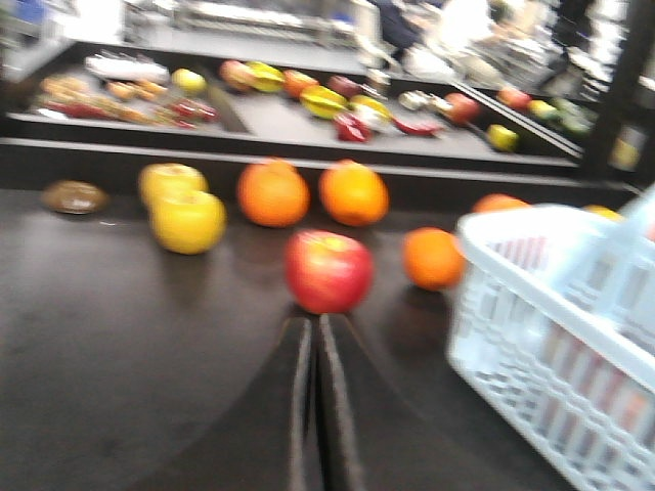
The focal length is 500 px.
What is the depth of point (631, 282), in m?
0.50
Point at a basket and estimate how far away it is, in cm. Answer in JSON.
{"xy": [551, 340], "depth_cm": 39.2}
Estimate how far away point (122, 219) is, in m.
0.69
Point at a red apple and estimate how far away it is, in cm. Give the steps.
Position in the image: (235, 72)
Edge pixels: (231, 87), (243, 63)
Apparent size = √((243 - 231)² + (87 - 63)²) = 27 px
Actual size ≈ 7.3 cm
Distance from the camera = focal length · actual size / apparent size = 500 · 7.3 / 27 = 135.2 cm
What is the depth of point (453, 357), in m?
0.50
